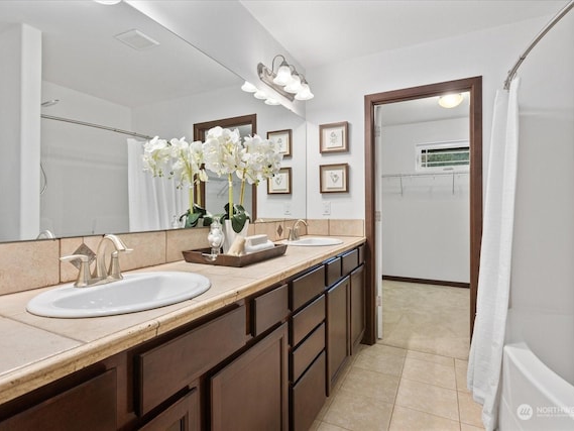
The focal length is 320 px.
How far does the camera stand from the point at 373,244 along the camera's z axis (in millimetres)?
2635

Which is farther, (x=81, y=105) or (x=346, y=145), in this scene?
(x=346, y=145)

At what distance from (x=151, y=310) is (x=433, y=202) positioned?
14.1 feet

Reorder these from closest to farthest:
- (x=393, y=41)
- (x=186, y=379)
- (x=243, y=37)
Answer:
1. (x=186, y=379)
2. (x=243, y=37)
3. (x=393, y=41)

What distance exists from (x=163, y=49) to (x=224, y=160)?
58 centimetres

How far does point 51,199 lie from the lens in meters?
0.99

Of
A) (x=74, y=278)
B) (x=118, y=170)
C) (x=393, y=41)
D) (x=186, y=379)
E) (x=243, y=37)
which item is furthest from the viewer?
(x=393, y=41)

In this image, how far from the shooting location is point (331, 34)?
2336mm

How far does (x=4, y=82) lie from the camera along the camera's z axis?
0.86m

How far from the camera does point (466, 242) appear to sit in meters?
4.20

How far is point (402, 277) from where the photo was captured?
15.1 feet

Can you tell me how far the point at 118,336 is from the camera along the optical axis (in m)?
0.56

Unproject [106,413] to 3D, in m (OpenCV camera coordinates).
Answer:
(-0.32, 0.35, 0.55)

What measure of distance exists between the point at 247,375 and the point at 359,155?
6.87 feet

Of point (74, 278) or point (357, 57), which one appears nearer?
point (74, 278)

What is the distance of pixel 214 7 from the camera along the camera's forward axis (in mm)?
1753

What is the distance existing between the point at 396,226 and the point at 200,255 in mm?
3776

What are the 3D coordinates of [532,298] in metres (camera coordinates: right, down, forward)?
(1.22, 0.41, 1.65)

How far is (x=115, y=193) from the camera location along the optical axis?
1206 mm

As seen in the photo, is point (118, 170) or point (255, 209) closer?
point (118, 170)

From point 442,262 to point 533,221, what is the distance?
2887 millimetres

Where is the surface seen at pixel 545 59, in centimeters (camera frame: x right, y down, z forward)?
(163, -99, 209)

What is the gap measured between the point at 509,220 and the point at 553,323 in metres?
0.56
